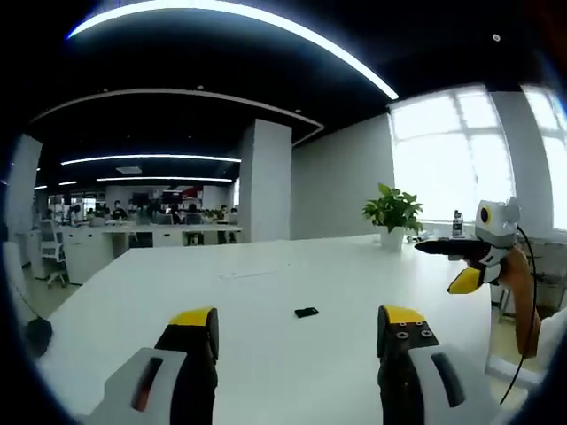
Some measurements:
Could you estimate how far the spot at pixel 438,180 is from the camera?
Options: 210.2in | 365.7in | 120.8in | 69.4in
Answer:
69.4in
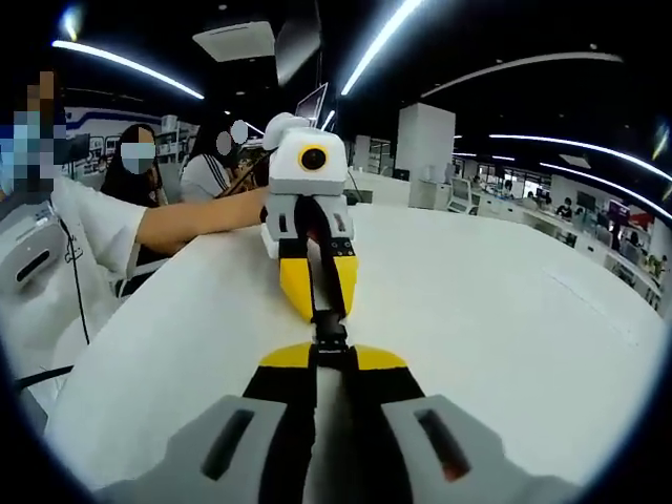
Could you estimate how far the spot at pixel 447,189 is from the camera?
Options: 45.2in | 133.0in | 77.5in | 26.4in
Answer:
133.0in
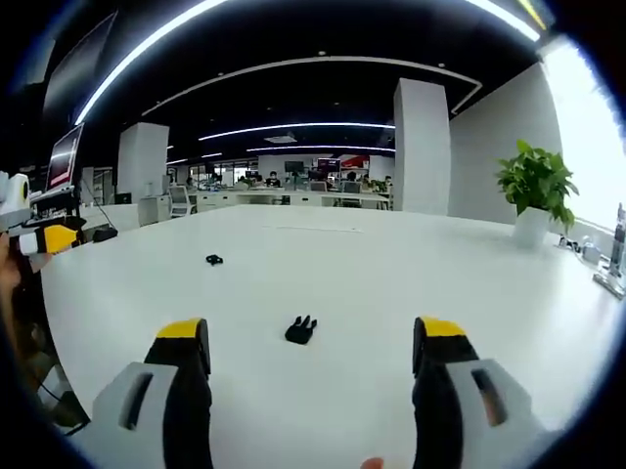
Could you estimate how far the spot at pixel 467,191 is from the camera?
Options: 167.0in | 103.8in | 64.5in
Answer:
103.8in
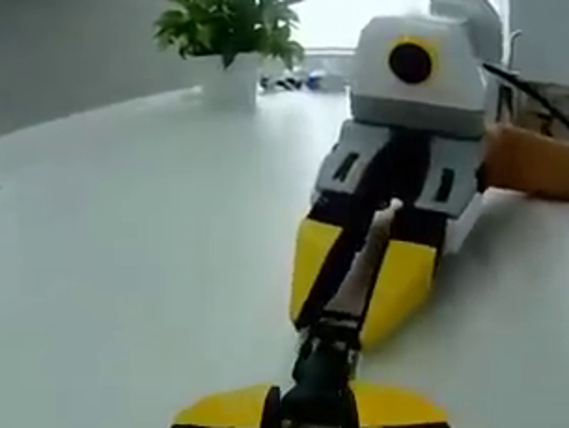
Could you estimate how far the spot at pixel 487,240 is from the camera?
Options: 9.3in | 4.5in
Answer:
9.3in
